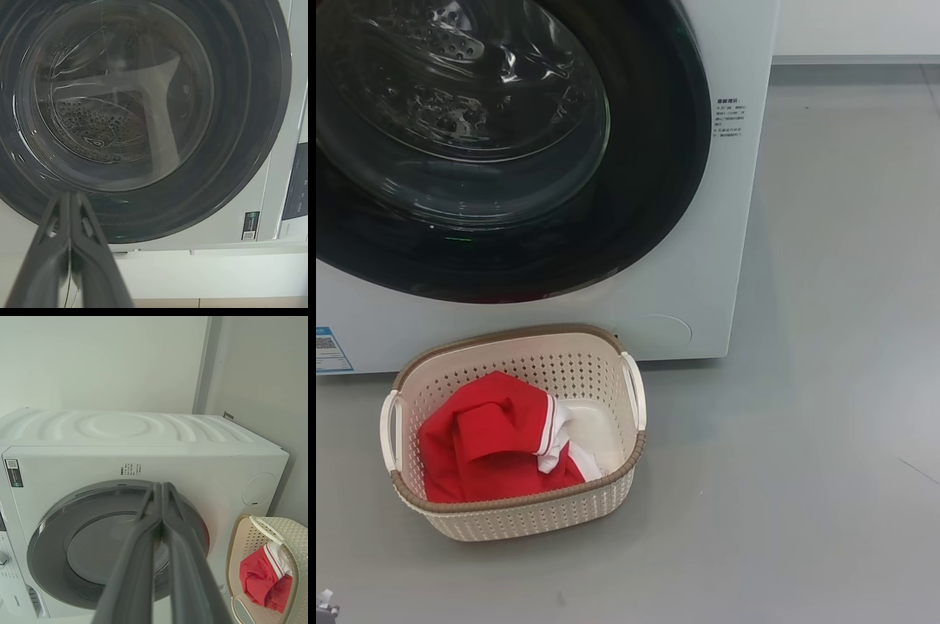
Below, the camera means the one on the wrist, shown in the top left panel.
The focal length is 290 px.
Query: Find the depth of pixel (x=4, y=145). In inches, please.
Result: 15.7 inches
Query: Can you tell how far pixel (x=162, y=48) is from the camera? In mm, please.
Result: 439 millimeters
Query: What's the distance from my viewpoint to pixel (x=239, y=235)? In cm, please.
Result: 54.0 centimeters
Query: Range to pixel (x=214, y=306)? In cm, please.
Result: 386.0 centimeters
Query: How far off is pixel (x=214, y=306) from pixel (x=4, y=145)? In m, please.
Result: 4.098 meters
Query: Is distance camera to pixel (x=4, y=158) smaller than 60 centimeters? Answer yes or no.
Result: yes
